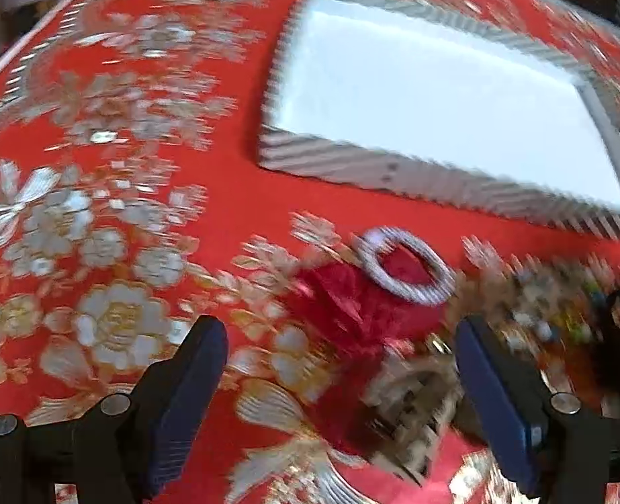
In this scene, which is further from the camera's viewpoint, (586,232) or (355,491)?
(586,232)

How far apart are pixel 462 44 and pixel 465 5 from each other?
15.9 centimetres

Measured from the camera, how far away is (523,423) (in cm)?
6.7

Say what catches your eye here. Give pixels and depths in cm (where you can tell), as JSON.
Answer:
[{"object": "red bow", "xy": [363, 301], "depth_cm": 19.5}, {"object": "white bead ring", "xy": [403, 264]}]

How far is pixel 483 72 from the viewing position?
353 mm

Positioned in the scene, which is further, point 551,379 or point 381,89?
point 381,89

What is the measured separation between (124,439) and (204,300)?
13.8cm

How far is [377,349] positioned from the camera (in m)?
0.192

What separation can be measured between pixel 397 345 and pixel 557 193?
0.476 feet

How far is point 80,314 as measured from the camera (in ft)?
0.641

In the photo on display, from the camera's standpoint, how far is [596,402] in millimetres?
201

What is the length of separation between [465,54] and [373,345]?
0.315m

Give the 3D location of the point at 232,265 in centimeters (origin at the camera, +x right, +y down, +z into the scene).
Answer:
(-4.2, 0.8, 22.3)

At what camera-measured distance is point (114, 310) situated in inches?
7.89

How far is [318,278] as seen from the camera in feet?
0.619

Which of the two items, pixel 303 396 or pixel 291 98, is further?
pixel 291 98

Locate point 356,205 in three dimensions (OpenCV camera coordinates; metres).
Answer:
(0.029, -0.028, 0.253)

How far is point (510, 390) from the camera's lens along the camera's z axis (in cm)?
7.6
